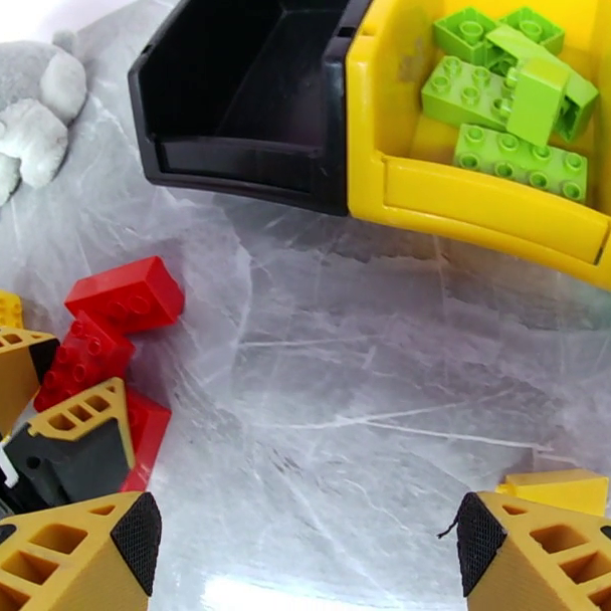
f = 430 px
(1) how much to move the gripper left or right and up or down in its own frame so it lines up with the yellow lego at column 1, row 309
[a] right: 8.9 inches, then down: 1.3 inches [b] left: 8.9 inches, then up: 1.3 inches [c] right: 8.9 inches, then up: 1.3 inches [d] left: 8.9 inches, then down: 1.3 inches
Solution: [d] left: 8.9 inches, then down: 1.3 inches
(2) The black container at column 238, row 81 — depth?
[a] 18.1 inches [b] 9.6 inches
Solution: [b] 9.6 inches
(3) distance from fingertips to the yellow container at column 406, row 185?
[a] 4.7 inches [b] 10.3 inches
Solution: [a] 4.7 inches
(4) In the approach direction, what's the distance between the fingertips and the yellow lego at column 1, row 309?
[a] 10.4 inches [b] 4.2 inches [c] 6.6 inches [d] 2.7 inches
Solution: [c] 6.6 inches
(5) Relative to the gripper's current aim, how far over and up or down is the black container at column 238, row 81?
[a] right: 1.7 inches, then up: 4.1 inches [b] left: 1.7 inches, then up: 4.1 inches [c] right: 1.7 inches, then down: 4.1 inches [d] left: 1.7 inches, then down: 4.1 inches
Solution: [b] left: 1.7 inches, then up: 4.1 inches
